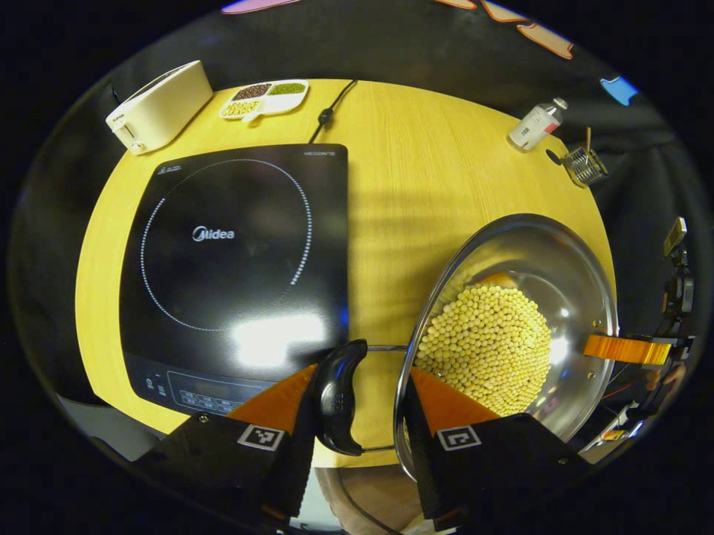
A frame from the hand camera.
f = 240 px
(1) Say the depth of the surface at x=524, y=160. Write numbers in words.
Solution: thirty-six centimetres
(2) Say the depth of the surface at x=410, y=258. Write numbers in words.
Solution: twenty-seven centimetres
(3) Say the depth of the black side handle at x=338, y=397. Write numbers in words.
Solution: ten centimetres
